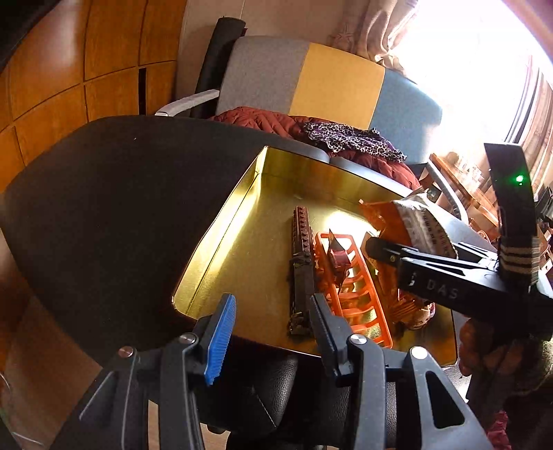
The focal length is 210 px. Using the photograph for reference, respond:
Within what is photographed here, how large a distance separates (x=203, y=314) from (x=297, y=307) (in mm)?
85

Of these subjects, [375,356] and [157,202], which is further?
[157,202]

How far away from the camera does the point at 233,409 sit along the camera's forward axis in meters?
0.133

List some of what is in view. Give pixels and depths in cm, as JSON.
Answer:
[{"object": "dark brown toothed strip", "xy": [300, 263], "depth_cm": 20.3}, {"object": "orange plastic rack", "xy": [356, 294], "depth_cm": 19.2}, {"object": "gold tray", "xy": [242, 239], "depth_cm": 24.2}]

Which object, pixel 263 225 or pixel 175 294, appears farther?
pixel 263 225

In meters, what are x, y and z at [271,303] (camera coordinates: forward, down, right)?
(0.198, 0.059, -0.001)

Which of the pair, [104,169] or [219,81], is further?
[219,81]

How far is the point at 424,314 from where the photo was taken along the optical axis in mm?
170

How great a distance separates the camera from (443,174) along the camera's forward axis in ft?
3.070

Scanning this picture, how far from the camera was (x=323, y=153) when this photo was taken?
476 mm

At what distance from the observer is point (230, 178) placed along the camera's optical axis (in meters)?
0.330

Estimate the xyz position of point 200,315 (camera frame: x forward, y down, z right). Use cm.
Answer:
(17.6, 6.6, -6.4)

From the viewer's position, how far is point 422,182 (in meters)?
1.138

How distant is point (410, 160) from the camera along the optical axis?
2.776ft

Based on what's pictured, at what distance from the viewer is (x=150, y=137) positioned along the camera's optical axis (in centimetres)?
39.8

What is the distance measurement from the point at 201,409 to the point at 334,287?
159mm

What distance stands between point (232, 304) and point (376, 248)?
0.123m

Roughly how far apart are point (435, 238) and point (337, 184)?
204mm
